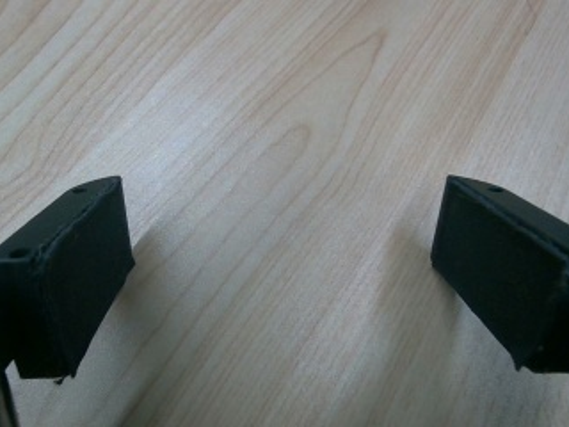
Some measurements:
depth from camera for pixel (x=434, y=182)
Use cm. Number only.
11.5
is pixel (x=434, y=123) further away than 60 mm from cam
yes
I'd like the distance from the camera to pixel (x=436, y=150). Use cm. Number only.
12.0
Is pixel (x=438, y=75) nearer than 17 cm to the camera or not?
yes
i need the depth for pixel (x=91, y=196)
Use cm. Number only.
7.2
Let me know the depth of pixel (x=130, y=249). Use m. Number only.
0.092
